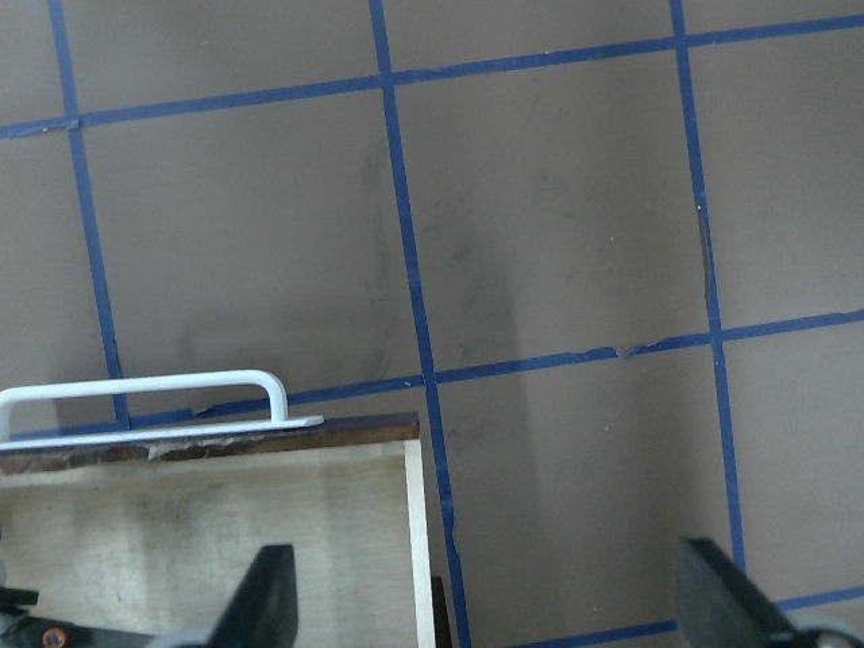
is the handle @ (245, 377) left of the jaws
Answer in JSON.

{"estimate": true}

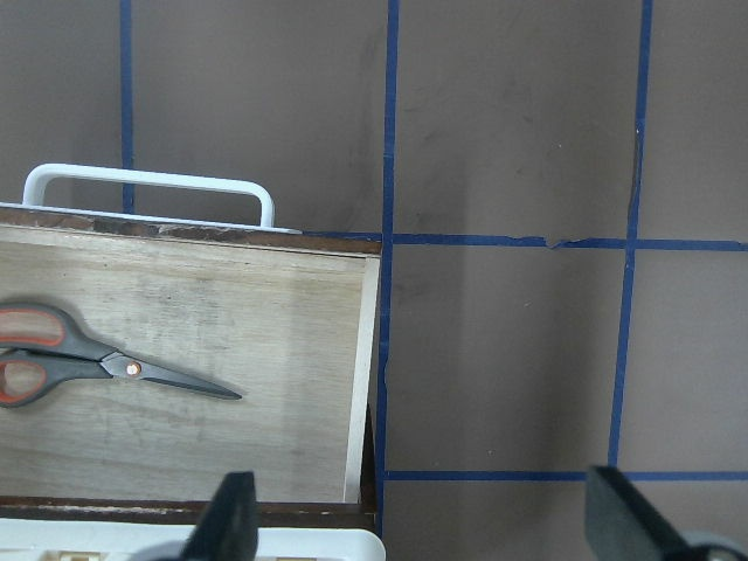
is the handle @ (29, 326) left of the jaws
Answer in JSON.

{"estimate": true}

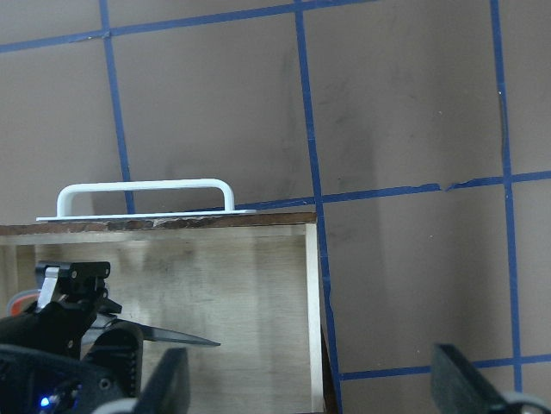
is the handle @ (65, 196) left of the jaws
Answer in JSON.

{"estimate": true}

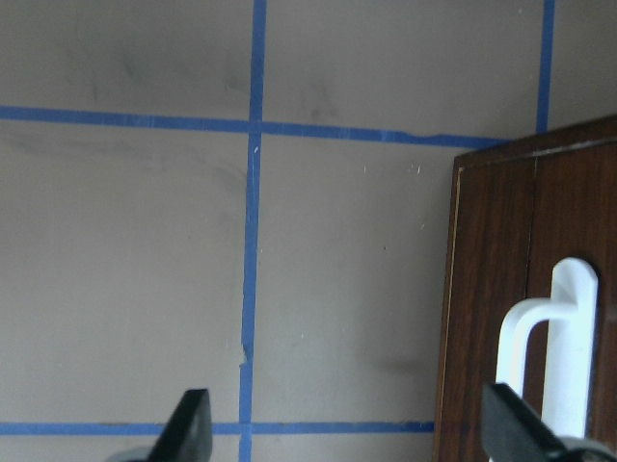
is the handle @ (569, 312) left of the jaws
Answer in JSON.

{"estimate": false}

